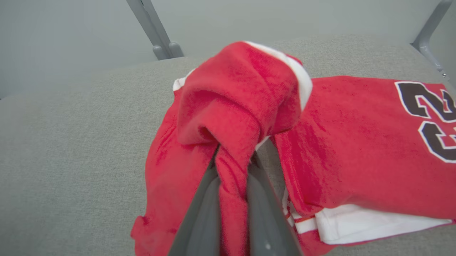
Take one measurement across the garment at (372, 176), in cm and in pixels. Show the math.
Real size: about 15.1 cm
Opposite edges: (356, 77), (382, 236)
Size in pixels = sqrt((382 - 356)^2 + (236 - 77)^2) = 161 px
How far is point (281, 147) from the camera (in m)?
0.16
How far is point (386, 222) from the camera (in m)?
0.14
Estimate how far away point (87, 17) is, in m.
0.57
